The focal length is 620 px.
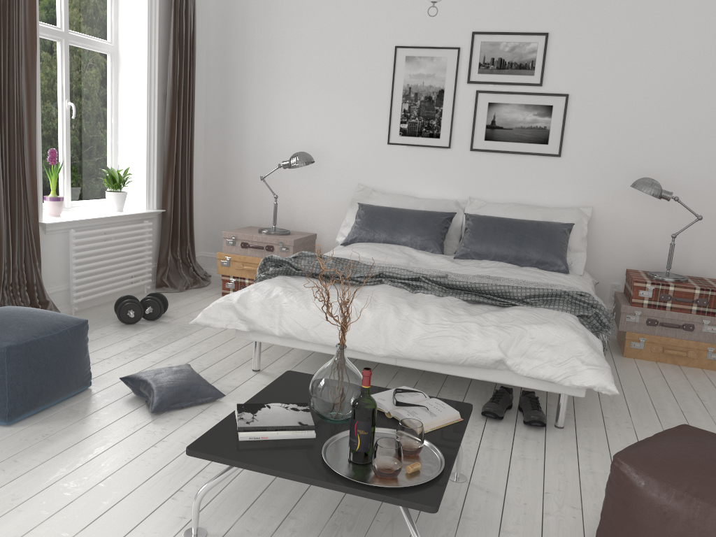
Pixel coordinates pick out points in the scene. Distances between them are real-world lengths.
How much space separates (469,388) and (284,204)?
2850 millimetres

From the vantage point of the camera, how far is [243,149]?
5.77 meters

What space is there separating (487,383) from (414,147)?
239 cm

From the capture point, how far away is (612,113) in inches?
189

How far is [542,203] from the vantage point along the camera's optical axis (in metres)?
5.05

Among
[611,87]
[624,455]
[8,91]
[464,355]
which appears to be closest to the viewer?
[624,455]

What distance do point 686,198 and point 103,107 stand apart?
4.65 meters

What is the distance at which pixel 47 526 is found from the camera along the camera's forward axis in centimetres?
203

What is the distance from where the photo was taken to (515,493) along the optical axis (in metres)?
2.45

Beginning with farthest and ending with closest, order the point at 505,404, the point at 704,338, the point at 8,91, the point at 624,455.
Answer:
the point at 704,338
the point at 8,91
the point at 505,404
the point at 624,455

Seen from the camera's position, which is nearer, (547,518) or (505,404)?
(547,518)

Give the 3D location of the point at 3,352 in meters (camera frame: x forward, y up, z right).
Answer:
(2.62, -0.35, -1.50)

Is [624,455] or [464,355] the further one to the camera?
[464,355]

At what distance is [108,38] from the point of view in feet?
16.4

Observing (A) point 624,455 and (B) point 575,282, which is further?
(B) point 575,282

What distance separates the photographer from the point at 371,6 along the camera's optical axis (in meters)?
5.22

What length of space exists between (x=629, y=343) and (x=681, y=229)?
875 mm

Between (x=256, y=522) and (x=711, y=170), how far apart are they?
13.9 ft

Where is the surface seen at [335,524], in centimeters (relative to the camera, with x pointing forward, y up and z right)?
(216, -89, -8)

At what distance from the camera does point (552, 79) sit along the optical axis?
192 inches

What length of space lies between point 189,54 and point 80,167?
1320mm

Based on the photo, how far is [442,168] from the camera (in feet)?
17.2

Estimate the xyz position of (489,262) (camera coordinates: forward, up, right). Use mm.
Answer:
(4533, 43, 958)
